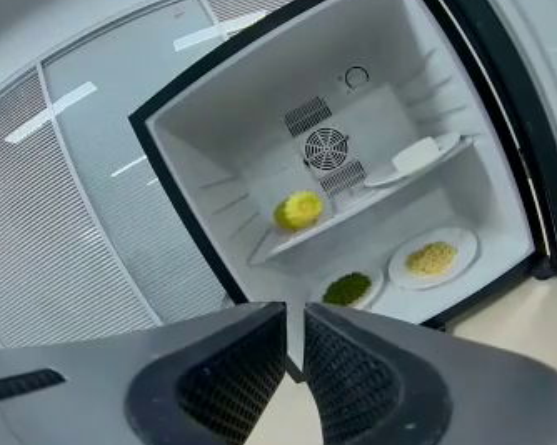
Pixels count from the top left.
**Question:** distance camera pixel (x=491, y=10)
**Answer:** Approximately 14.5 cm.

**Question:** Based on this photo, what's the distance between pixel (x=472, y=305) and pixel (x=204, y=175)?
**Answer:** roughly 43.7 cm

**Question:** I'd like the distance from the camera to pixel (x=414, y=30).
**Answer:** That's 23.8 cm.

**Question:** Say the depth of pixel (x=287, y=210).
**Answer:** It's roughly 35.8 cm from the lens.

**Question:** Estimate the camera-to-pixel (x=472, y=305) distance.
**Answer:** 29.7 cm.

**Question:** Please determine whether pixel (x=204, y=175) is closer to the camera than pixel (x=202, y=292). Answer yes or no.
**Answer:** Yes.

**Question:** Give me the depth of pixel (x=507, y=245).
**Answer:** Roughly 28.7 cm from the viewpoint.

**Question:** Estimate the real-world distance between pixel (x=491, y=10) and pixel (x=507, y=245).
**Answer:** Just about 30.8 cm.

